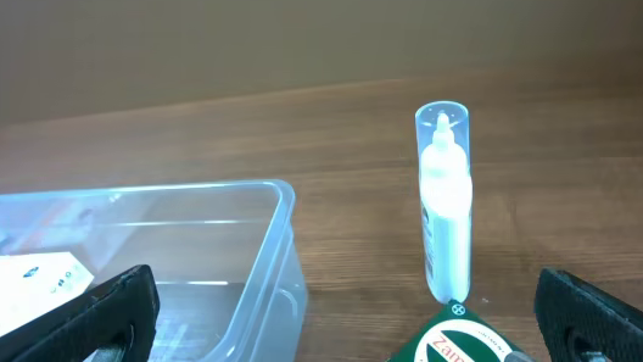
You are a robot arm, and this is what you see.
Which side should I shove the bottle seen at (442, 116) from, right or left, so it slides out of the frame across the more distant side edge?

Right.

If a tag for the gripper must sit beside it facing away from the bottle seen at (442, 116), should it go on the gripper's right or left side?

Left.

